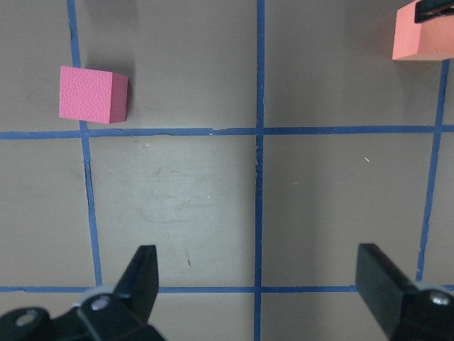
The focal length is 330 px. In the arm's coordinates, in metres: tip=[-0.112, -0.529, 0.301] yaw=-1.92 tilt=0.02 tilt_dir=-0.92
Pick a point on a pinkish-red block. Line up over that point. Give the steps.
Pinkish-red block: at (92, 94)
Where the gripper would land: (244, 155)
Gap right in the picture: about -0.175 m
Gap up in the picture: about 0.083 m
Picture right, in the arm's axes = (cos(yaw), sin(yaw)) = (cos(-1.92), sin(-1.92)) = (-0.342, -0.940)
Picture up, in the arm's axes = (-sin(yaw), cos(yaw)) = (0.940, -0.342)
Move = gap right * picture right + gap up * picture up = -0.175 * (-0.342, -0.940) + 0.083 * (0.940, -0.342) = (0.138, 0.136) m
Goal = tip + move = (-0.112, -0.529) + (0.138, 0.136) = (0.026, -0.393) m
Length of the move = sqrt(0.138^2 + 0.136^2) = 0.194 m
Lined up already (within 0.02 m)? 0.194 >= 0.02, so no
